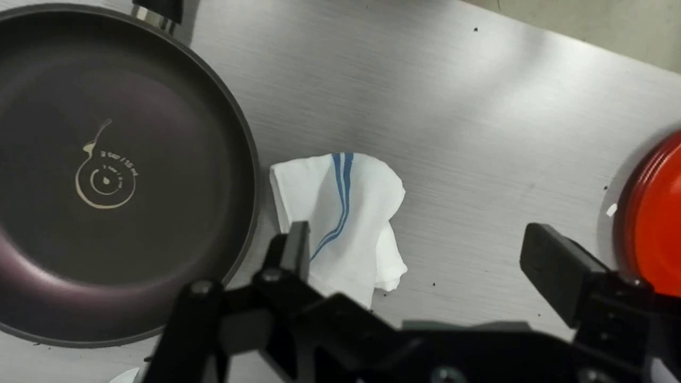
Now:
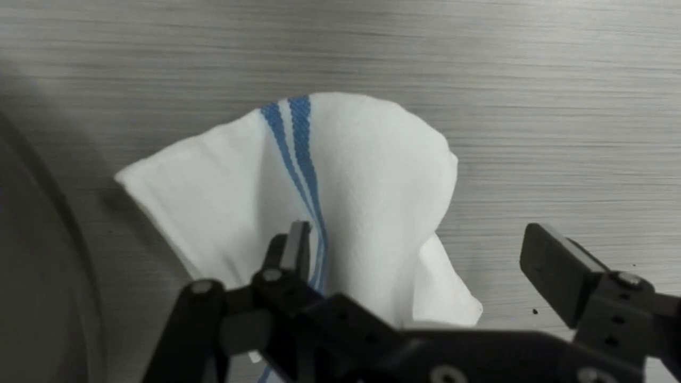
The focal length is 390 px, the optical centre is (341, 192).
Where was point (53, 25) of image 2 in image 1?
[268, 111]
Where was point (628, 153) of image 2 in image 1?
[492, 217]
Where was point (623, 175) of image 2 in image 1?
[490, 227]
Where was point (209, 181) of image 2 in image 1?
[310, 183]
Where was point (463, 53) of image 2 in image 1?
[423, 156]
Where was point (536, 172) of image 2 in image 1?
[449, 215]
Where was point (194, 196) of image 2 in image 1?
[303, 188]
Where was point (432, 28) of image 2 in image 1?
[412, 143]
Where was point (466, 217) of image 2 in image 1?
[414, 229]
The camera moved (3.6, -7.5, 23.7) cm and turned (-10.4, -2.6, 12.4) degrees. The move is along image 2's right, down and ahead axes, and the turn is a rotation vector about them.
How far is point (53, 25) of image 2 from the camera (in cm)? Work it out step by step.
Match in image 1: (268, 111)
Lens distortion: small
With the camera's turn undone = (268, 111) rotated by (10.4, 2.6, -12.4) degrees = (259, 52)
Parallax in x = 259 - 53 = 206 px
Pixels from centre = 259 - 341 = -82 px
Depth = (focal length · move right - pixels from centre · move ahead) / parallax = (390 · 3.6 - (-82) · 23.7) / 206 = (1404 - (-1943.4)) / 206 = 3347.4 / 206 = 16.2 cm
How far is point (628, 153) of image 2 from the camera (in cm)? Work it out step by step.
Match in image 1: (492, 217)
Lens distortion: small
With the camera's turn undone = (492, 217) rotated by (10.4, 2.6, -12.4) degrees = (509, 110)
Parallax in x = 509 - 628 = -119 px
Pixels from centre = 509 - 341 = 168 px
Depth = (focal length · move right - pixels from centre · move ahead) / parallax = (390 · 3.6 - 168 · 23.7) / (-119) = (1404 - 3981.6) / (-119) = -2577.6 / (-119) = 21.7 cm
